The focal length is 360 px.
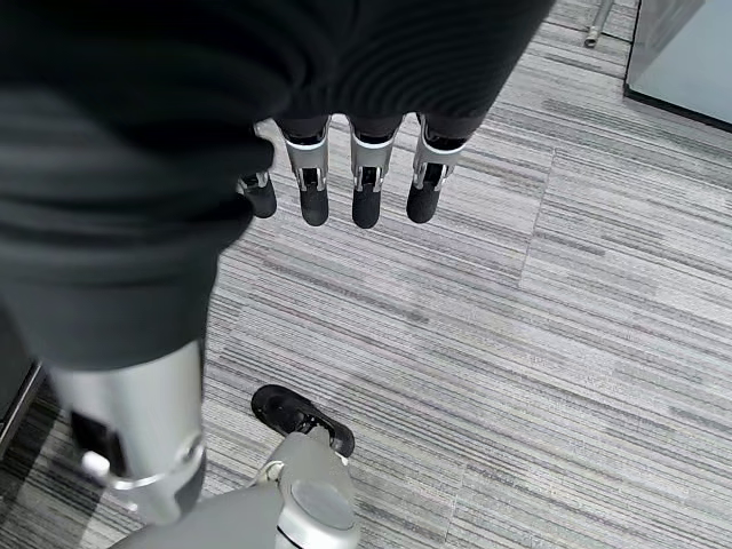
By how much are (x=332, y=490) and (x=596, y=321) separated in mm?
539

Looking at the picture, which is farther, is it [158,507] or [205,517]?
[205,517]

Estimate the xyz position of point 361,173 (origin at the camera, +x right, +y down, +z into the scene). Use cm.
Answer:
(0.6, -5.4, 16.4)

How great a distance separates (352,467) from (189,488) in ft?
1.784

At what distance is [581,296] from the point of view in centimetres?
63.0

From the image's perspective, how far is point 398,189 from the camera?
2.293 ft

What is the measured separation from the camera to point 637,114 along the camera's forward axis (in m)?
0.712

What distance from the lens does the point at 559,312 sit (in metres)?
0.624

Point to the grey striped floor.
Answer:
[595,319]

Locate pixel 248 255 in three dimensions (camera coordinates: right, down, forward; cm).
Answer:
(-18.8, -7.0, 68.5)

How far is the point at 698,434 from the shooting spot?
1.861ft

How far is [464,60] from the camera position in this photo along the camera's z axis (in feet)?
0.252

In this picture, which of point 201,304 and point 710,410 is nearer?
point 201,304

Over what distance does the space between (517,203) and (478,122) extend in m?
0.638

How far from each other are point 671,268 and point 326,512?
0.712 meters

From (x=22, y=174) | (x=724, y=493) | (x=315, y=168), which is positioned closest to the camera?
(x=22, y=174)

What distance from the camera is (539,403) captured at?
58.9 centimetres

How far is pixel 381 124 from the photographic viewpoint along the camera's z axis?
0.404 ft
